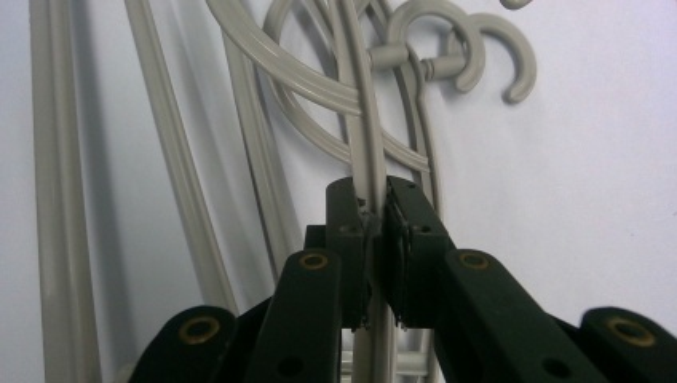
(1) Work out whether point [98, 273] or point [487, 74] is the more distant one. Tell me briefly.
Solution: Comparing point [98, 273] with point [487, 74], the object at greater depth is point [487, 74].
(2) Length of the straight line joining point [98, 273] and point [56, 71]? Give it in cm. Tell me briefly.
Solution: The real-world distance between point [98, 273] and point [56, 71] is approximately 10.5 centimeters.
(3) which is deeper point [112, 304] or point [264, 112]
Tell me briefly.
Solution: Of point [112, 304] and point [264, 112], the more distant from the viewpoint is point [264, 112].
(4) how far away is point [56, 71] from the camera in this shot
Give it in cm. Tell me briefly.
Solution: The distance between the lens and point [56, 71] is 17.5 centimeters.
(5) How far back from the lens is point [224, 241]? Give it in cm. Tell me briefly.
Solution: The camera is separated from point [224, 241] by 17.5 centimeters.
